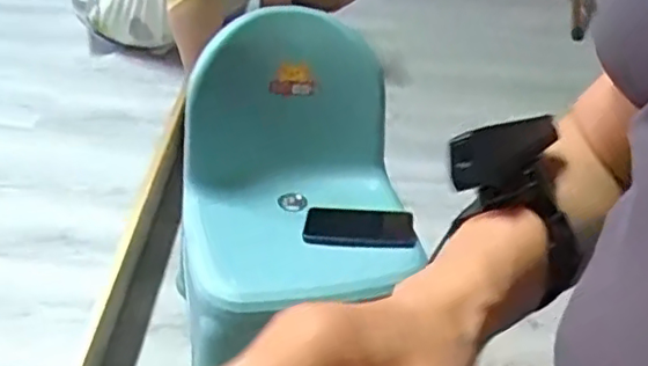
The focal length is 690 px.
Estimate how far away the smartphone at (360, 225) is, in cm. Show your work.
Edge pixels: (303, 229), (416, 233)
True span across the view ~ 16.6 cm
Span in the image = sqrt((416 - 303)**2 + (233 - 229)**2) = 113 px
Distance = focal length * true span / span in the image = 690 * 16.6 / 113 = 101.4 cm
